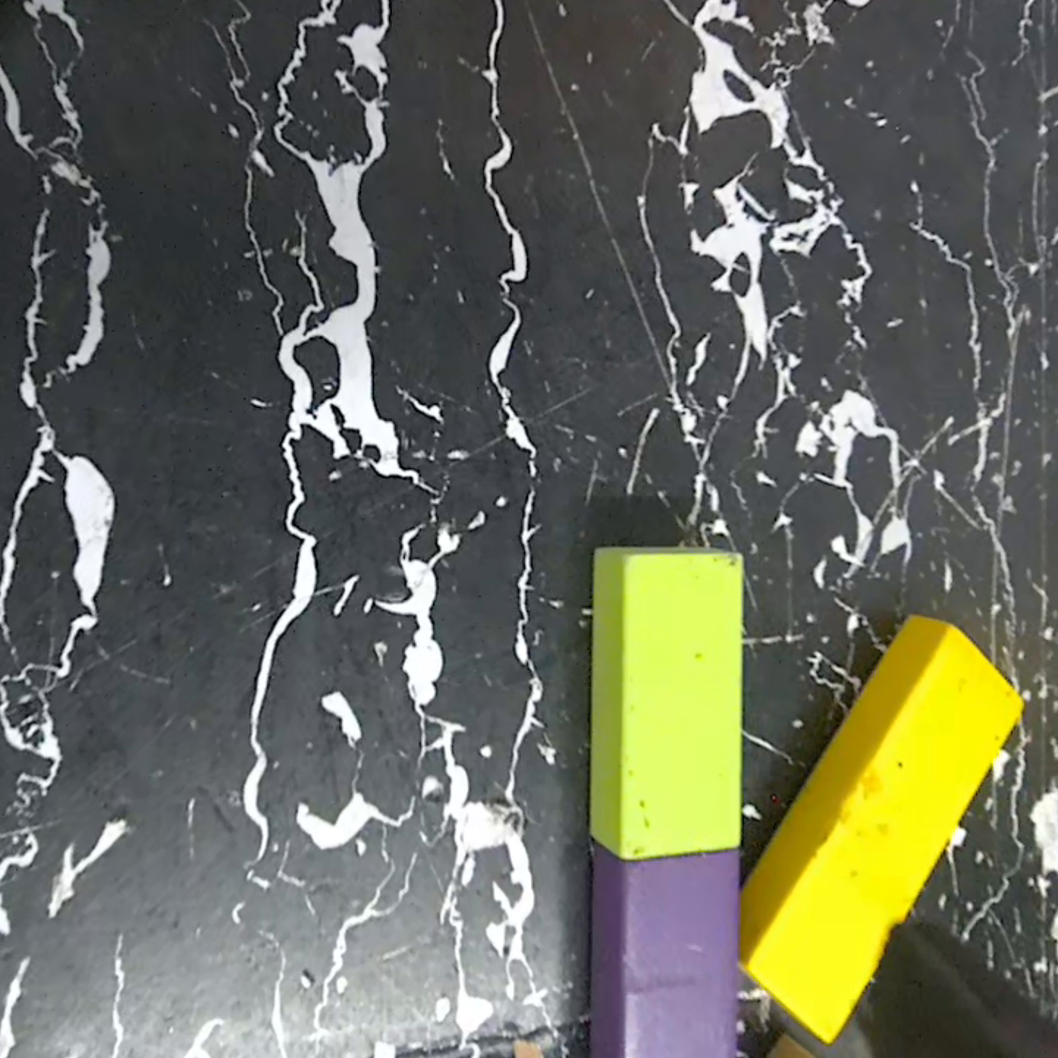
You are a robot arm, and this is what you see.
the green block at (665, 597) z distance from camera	8.4 inches.
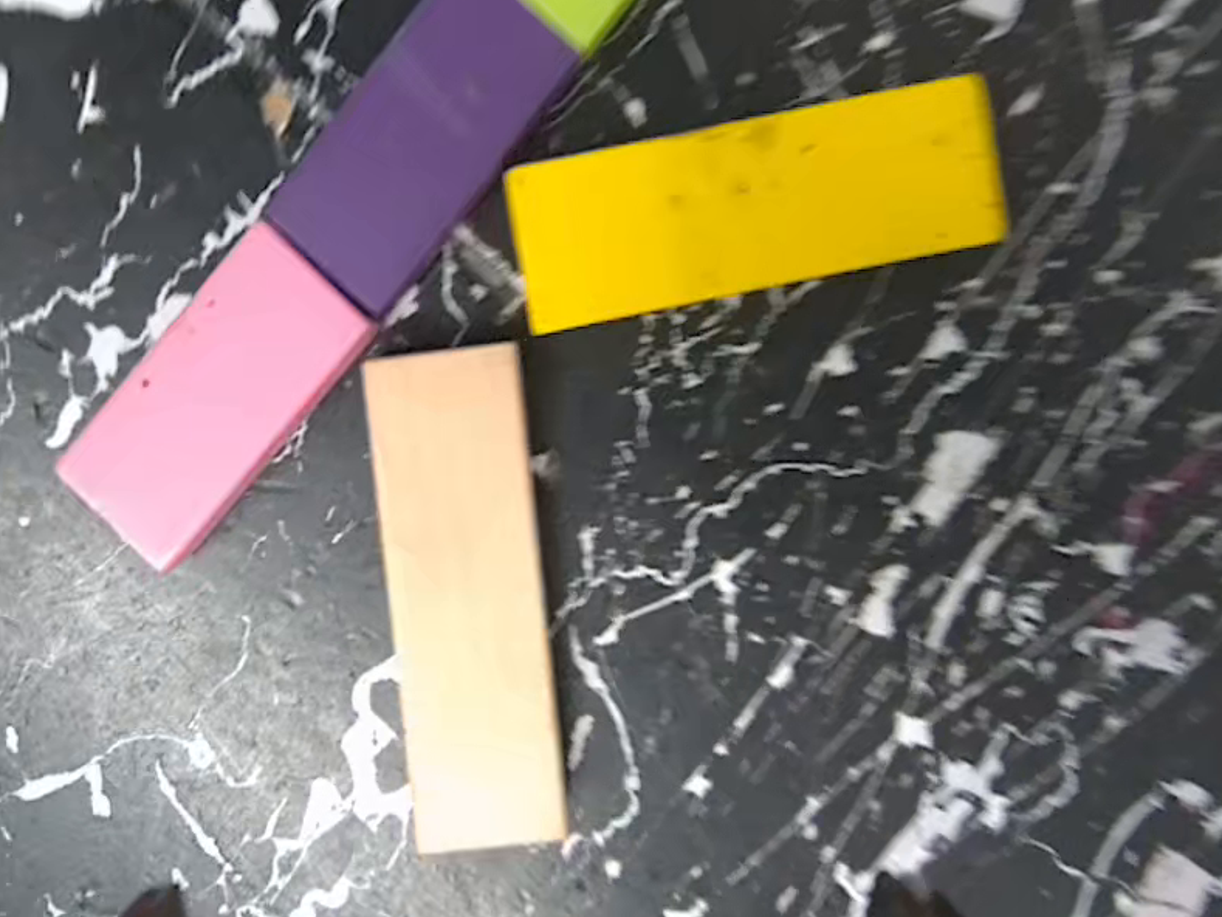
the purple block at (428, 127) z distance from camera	7.6 inches.
